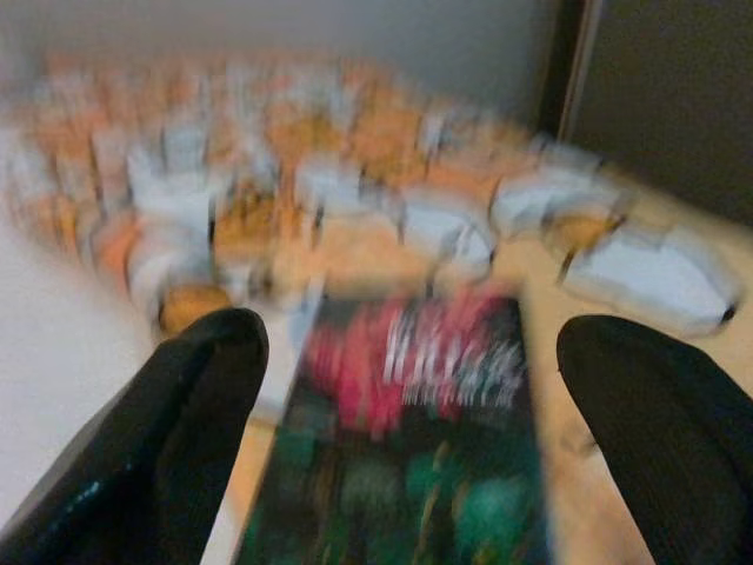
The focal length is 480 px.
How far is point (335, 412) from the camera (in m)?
0.269
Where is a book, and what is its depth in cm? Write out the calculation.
Position in the image: (406, 462)
Edges: (280, 426), (533, 426)
Apparent size = 533 - 280 = 253 px
True size ~ 13.5 cm
Depth = focal length * true size / apparent size = 480 * 13.5 / 253 = 25.6 cm
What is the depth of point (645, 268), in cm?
39.0
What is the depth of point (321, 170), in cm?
56.2
